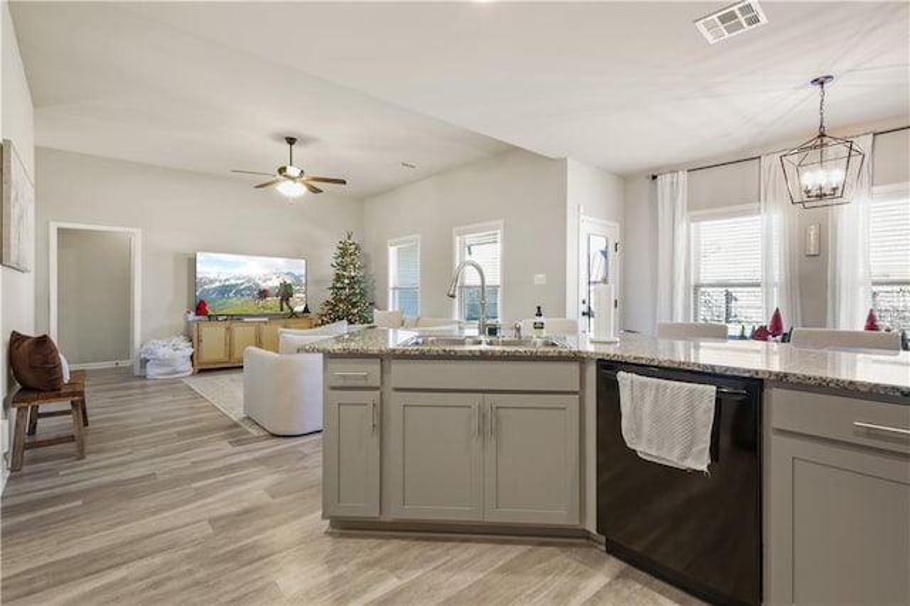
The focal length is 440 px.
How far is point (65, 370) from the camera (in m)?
3.27
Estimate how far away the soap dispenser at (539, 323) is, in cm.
243.6
